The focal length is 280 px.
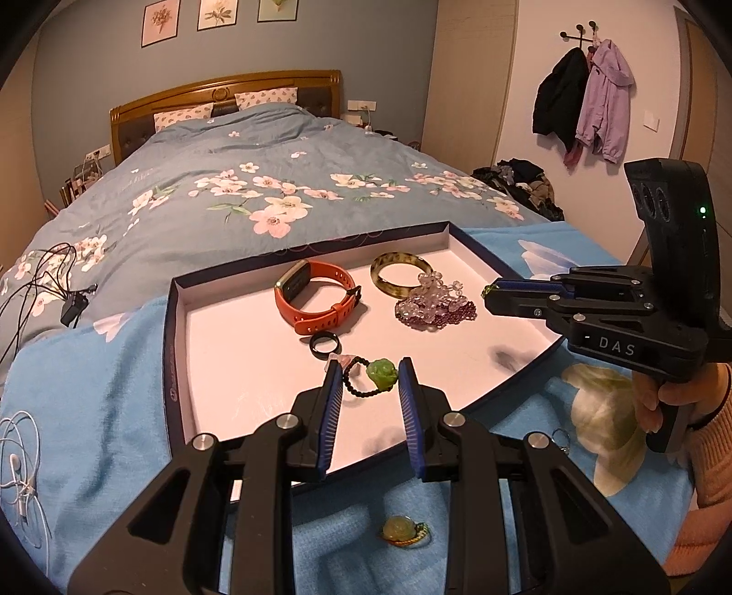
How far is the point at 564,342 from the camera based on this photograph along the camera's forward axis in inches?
8.75

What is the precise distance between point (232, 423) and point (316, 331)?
0.091 meters

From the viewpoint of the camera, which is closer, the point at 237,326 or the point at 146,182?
the point at 237,326

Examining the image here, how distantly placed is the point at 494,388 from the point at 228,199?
1.741 ft

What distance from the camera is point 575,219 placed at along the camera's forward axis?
1.307 metres

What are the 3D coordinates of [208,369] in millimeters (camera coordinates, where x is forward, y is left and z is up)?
(174, 115, -53)

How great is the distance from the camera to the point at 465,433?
0.072 meters

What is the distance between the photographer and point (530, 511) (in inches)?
1.84

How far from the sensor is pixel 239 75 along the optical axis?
54.30 inches

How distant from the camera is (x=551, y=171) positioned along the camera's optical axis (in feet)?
4.444

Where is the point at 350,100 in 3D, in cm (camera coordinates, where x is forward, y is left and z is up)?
(190.3, 15.5, 158.6)

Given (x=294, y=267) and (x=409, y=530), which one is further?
(x=294, y=267)

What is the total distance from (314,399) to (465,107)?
2398 mm

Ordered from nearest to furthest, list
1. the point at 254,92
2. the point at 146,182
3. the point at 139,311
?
the point at 139,311
the point at 146,182
the point at 254,92

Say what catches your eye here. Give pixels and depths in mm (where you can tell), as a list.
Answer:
- silver ring [560, 437]
- green rose charm [381, 373]: 126 mm
- orange smart band [314, 297]
- green-brown bangle [402, 274]
- black ring [325, 344]
- dark-rimmed tray [169, 357]: 148 mm

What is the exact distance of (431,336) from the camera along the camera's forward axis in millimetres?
220

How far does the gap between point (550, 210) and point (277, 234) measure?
61.29 inches

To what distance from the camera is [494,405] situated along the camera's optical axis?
17.4 cm
